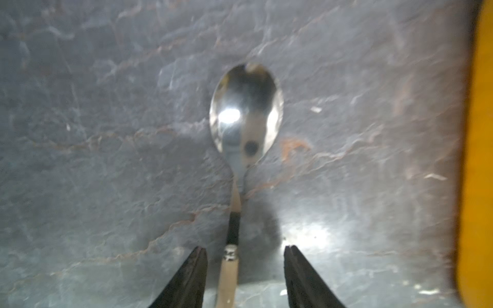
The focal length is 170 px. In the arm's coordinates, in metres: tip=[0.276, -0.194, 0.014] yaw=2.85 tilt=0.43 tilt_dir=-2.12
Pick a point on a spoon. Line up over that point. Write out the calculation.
Spoon: at (233, 110)
Going straight down, the gripper lands at: (243, 244)
Gap right in the image ≈ -0.006 m
Gap up in the image ≈ 0.072 m
Image right, in the arm's axes = (cos(yaw), sin(yaw)) = (cos(2.85), sin(2.85)) = (-0.958, 0.287)
Image up, in the arm's axes = (-sin(yaw), cos(yaw)) = (-0.287, -0.958)
Move = gap right * image right + gap up * image up = -0.006 * (-0.958, 0.287) + 0.072 * (-0.287, -0.958) = (-0.015, -0.071) m
New position = tip + move = (0.276, -0.194) + (-0.015, -0.071) = (0.261, -0.265) m
Length of the move = sqrt((-0.015)^2 + (-0.071)^2) = 0.073 m
Already lined up (within 0.02 m)? 0.073 >= 0.02, so no
